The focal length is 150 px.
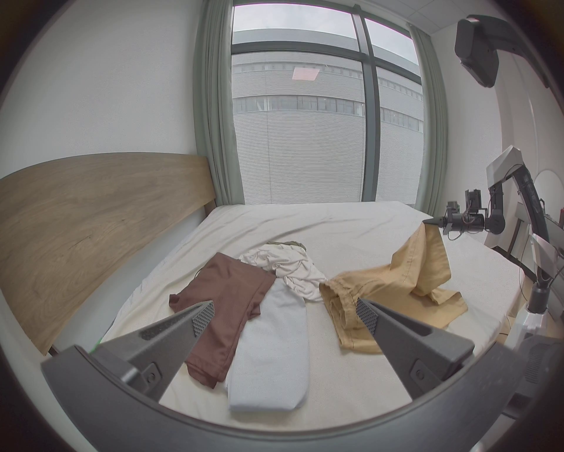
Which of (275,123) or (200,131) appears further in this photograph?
(275,123)

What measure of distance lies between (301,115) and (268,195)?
2.823 ft

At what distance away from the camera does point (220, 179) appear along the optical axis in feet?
4.179

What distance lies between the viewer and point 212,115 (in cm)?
102.9

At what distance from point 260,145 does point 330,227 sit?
1.036 meters

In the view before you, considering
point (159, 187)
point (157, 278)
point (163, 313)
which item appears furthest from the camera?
point (159, 187)

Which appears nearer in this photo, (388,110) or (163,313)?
(163,313)

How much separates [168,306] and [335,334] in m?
0.474

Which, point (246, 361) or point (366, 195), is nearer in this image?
point (246, 361)

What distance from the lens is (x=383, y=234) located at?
29.79 inches

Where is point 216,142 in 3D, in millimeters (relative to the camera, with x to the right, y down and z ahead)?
(-557, -707, 1128)

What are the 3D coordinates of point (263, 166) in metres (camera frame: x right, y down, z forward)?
(-0.183, -0.574, 1.413)

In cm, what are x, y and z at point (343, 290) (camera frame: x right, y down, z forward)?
(15.4, 16.0, 35.0)

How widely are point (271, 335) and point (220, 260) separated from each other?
0.291 metres

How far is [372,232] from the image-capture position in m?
0.787

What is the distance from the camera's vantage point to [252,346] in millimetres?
263

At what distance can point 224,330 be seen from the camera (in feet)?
0.894

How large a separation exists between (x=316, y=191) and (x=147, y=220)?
1.423 meters

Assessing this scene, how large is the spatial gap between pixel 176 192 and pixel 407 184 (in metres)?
2.244

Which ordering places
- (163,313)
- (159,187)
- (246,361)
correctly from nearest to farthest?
(246,361)
(163,313)
(159,187)

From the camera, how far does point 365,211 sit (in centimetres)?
114.5

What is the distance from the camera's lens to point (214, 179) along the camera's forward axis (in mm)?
1278

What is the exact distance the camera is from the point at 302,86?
115.6 centimetres
